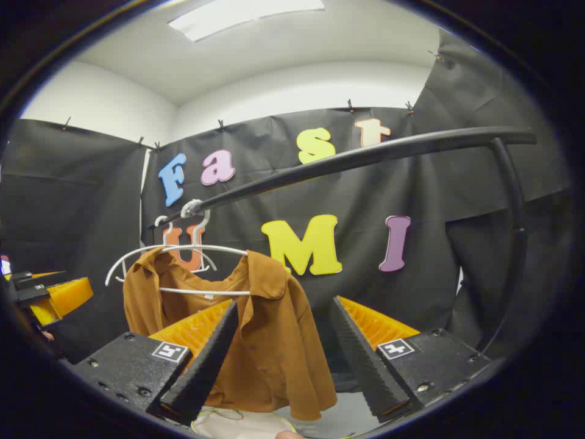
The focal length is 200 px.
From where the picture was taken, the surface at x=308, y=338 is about thirty-two centimetres away.
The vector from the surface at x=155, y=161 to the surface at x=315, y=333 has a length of one hundred thirty-one centimetres.
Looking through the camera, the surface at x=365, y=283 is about eighty-seven centimetres away.
